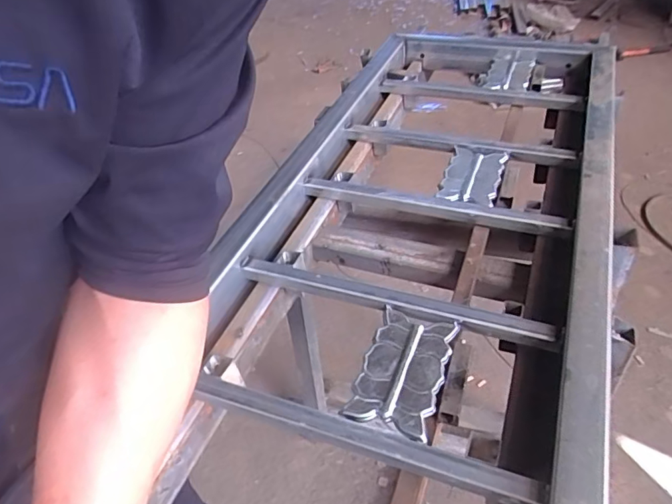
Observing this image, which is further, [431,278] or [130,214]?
[431,278]

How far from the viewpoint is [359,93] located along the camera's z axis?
35.82 inches

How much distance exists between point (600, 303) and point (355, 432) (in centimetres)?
27.6

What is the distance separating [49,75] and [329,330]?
4.925 ft

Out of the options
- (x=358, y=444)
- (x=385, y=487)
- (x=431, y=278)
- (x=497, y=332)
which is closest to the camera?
(x=358, y=444)

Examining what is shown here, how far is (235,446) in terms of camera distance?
4.453 feet

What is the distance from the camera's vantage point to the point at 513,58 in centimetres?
101.4

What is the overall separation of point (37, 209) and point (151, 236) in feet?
0.228

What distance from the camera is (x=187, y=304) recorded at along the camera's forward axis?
344 millimetres

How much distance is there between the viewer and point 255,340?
1.957 ft

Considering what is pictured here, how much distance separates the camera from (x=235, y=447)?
1.352 meters

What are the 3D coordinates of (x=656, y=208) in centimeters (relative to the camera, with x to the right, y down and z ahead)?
(154.8, -20.9, 238.3)

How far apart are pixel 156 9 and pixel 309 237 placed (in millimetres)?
498

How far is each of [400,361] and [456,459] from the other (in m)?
0.110

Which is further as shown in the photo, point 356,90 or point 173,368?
point 356,90

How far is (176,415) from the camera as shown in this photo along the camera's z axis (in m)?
0.337

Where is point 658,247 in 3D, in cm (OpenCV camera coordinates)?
(128.9, -1.6, 196.9)

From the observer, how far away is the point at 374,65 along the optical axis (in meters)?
0.987

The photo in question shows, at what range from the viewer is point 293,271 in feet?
1.949

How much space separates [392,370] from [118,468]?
0.258 meters

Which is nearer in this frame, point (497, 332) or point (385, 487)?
point (497, 332)

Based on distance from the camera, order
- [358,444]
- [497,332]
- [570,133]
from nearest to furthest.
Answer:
[358,444] → [497,332] → [570,133]

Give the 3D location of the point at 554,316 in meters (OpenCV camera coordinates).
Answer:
(0.225, 0.066, 0.507)
